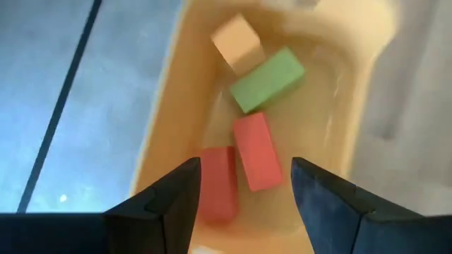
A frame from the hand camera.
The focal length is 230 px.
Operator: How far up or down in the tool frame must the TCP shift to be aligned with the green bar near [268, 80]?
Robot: 1.1 in up.
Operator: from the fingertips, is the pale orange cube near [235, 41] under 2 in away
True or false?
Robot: False.
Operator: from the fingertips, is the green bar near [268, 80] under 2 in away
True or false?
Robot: False.
